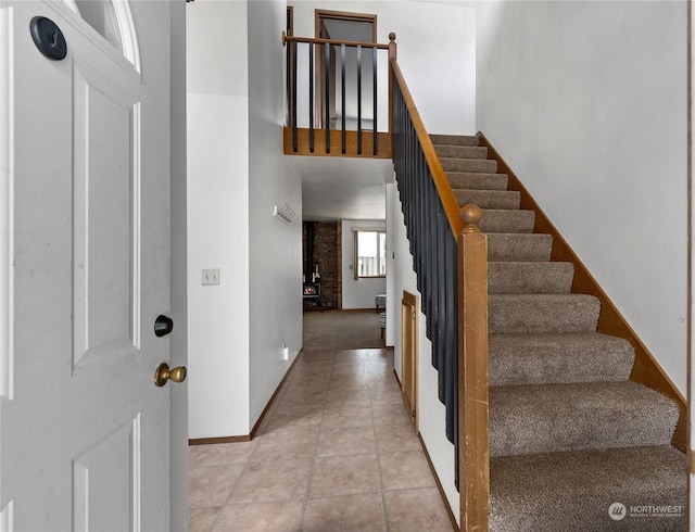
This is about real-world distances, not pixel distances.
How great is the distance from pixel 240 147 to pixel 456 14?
4.20m

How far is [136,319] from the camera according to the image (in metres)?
0.72

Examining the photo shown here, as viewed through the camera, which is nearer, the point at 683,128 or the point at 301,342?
the point at 683,128

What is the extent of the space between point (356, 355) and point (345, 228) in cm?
478

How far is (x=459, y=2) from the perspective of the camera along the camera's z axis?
14.0 feet

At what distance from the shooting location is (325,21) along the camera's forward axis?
4363 millimetres

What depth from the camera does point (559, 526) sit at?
1.09m

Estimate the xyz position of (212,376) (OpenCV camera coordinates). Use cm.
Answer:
(-89, 73, 206)

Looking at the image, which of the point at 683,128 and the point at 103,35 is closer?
the point at 103,35

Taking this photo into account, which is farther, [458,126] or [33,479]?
[458,126]

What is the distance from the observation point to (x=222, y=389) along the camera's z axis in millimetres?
2064

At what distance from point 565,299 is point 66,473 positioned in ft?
7.05

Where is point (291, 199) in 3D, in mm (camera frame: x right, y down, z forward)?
(-604, -721, 3363)

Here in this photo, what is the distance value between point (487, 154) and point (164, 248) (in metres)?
3.30

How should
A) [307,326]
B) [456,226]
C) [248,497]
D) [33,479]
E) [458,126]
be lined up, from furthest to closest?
[307,326], [458,126], [248,497], [456,226], [33,479]

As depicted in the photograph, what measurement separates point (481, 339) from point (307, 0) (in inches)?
194

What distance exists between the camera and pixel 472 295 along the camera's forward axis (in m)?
1.04

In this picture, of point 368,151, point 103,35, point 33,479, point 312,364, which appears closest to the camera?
point 33,479

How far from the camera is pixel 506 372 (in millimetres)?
1507

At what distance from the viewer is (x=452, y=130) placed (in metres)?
4.39

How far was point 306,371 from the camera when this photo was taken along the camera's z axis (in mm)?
3395

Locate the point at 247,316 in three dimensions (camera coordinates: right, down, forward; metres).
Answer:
(-0.67, 0.34, 2.07)

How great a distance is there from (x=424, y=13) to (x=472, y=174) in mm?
3077
